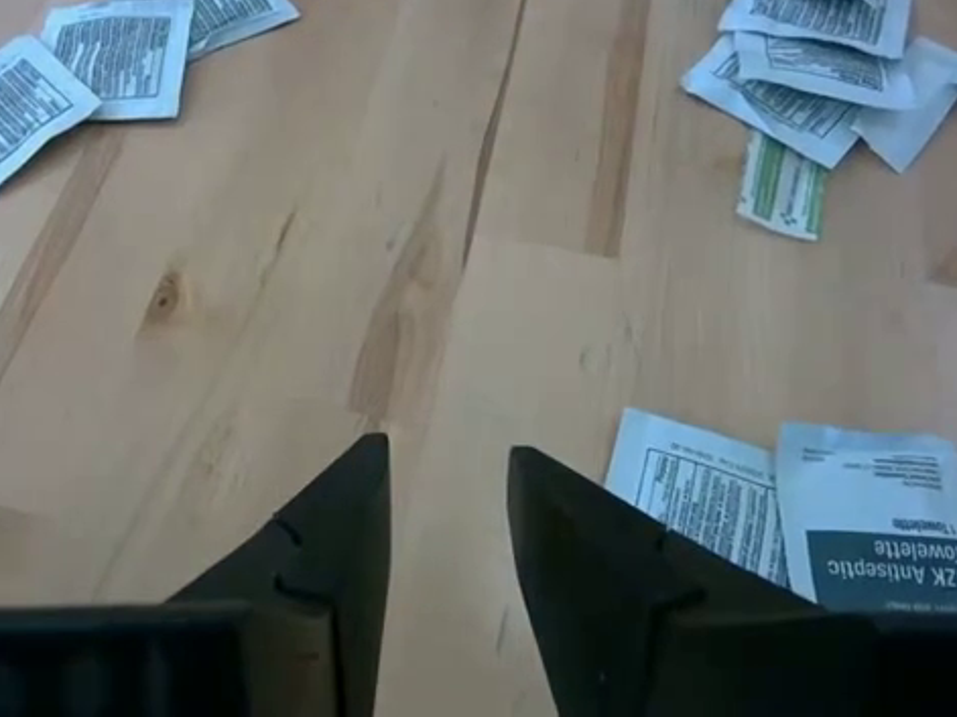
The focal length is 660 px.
In the photo, the plain white packet near (801, 118) is found to the right of the gripper.
Going by the hand-eye camera, the hand must shift toward the plain white packet near (801, 118) up.
